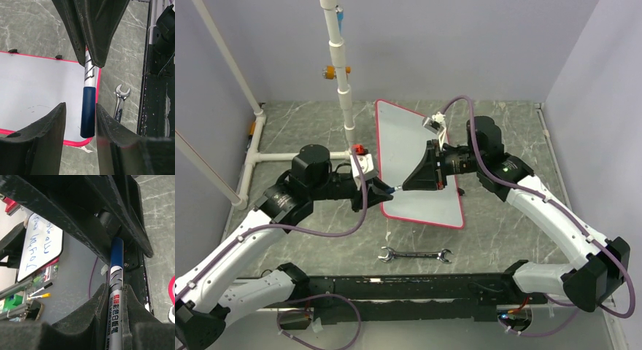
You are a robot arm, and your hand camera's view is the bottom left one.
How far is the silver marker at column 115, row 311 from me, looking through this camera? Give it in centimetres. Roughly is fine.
11 cm
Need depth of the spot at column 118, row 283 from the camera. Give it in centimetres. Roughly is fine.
14 cm
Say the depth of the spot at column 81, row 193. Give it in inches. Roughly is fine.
8 in
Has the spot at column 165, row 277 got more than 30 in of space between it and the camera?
no
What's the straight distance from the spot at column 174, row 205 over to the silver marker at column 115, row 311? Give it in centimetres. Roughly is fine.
50 cm
